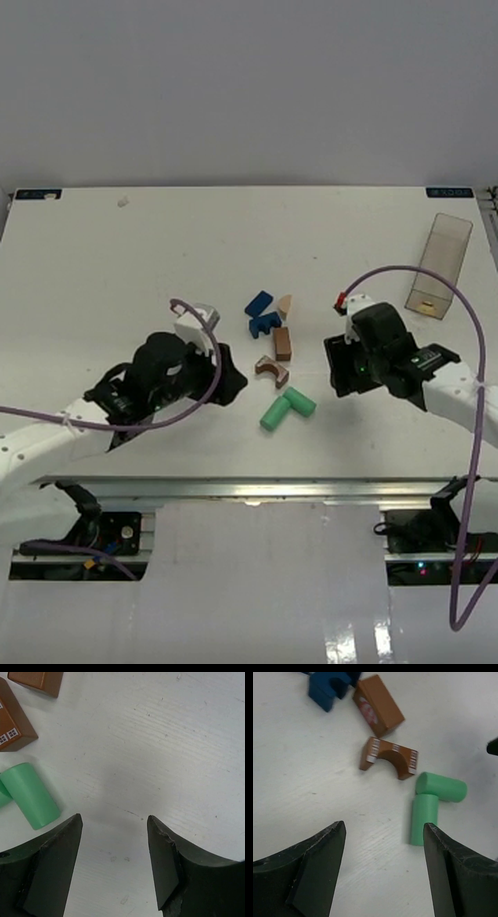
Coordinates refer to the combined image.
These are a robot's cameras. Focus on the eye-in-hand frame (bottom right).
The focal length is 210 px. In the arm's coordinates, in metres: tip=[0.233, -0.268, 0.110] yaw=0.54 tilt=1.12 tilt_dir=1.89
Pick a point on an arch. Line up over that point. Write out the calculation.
Arch: at (389, 757)
Where the gripper would land: (351, 832)
Error right in the image ≈ 0.038 m
Error up in the image ≈ 0.088 m
Image right, in the arm's axes = (cos(yaw), sin(yaw)) = (cos(0.54), sin(0.54)) = (0.858, 0.514)
Image up, in the arm's axes = (-sin(yaw), cos(yaw)) = (-0.514, 0.858)
Move = error right · image right + error up · image up = 0.038 · (0.858, 0.514) + 0.088 · (-0.514, 0.858) = (-0.013, 0.095) m
Target = tip + move = (0.233, -0.268) + (-0.013, 0.095) = (0.220, -0.173) m
Distance to move = √((-0.013)² + 0.095²) = 0.096 m
Already lined up (within 0.02 m)? 0.096 ≥ 0.02, so no
